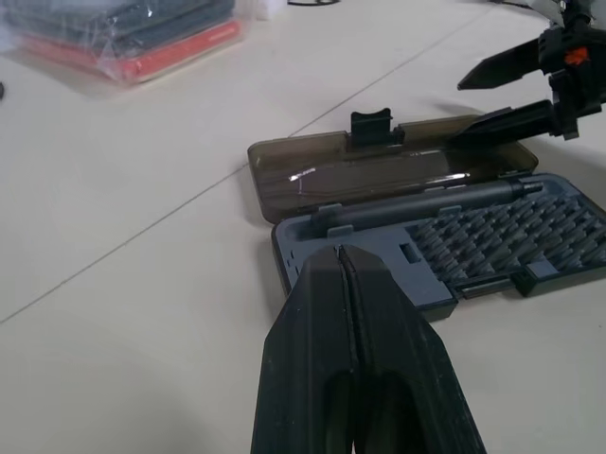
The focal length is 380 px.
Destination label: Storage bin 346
> Please tell me the depth of the spot at column 419, row 148 as seen from the camera.
Around 29.3 cm.
> Depth to the spot at column 396, row 291, please.
Around 7.3 cm.
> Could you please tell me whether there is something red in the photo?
Yes, there is something red inside the clear plastic packaging.
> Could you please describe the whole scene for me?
An open plastic case with a smoky translucent lid and a grey, textured base lies on a pale surface. Dark gripper fingers reach in from the bottom edge, and another dark gripper is at the upper right. Clear plastic packaging with red and dark contents sits at the upper left.
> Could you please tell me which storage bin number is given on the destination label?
Bin 346
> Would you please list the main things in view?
Open case, dark grippers, plastic-wrapped items, pale surface
> Does the camera see the lid near column 379, row 166 at a greater distance than the open case near column 445, row 240?
Yes.
> What's the extra depth of the spot at column 147, row 74 beyond the spot at column 274, row 195?
Around 12.2 cm.
